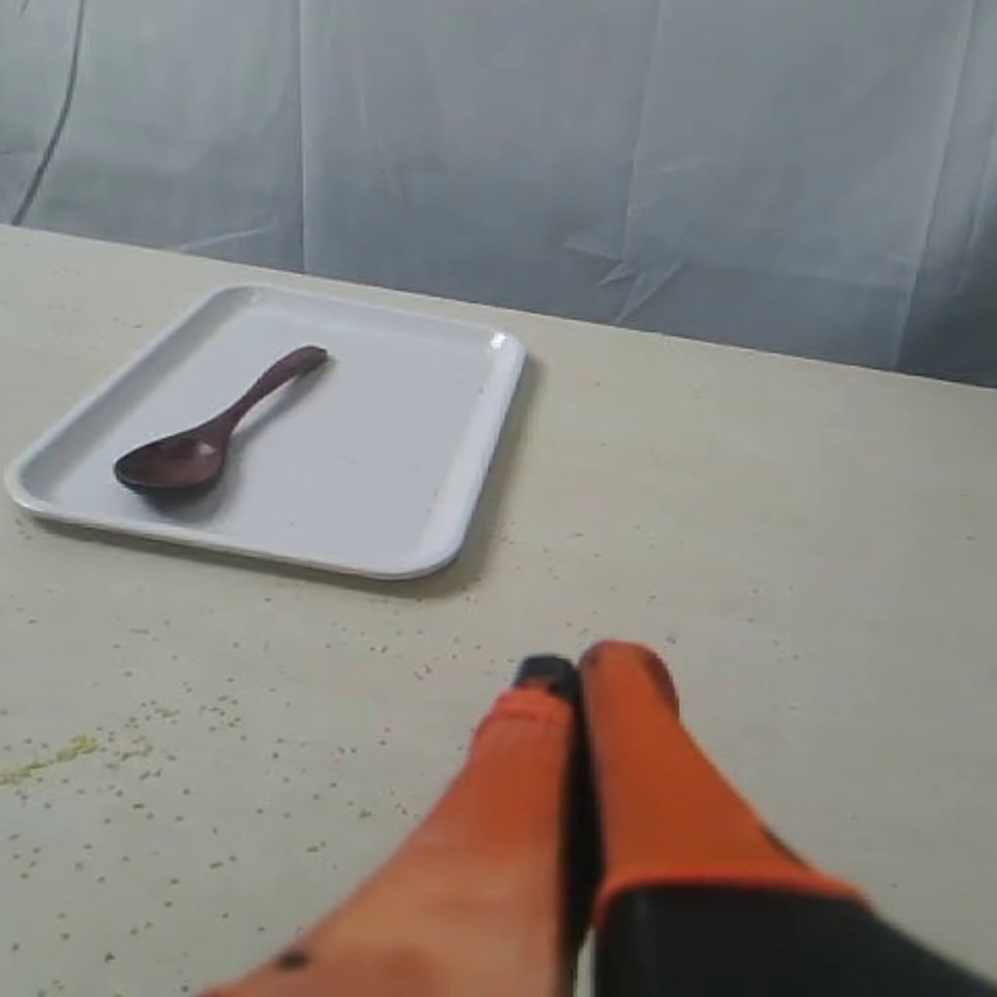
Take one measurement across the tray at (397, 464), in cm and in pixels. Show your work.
Physical size ≈ 19.5 cm
Opposite edges: (95, 391), (491, 462)
Apparent size = √((491 − 95)² + (462 − 391)²) = 402 px
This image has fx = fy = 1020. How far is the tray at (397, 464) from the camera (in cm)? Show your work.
Distance = focal length × physical size ÷ apparent size = 1020 × 19.5 ÷ 402 = 49.5 cm
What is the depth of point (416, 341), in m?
0.62
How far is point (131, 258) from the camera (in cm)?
66.6
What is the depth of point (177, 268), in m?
0.66
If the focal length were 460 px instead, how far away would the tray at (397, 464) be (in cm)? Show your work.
Distance = focal length × physical size ÷ apparent size = 460 × 19.5 ÷ 402 = 22.3 cm
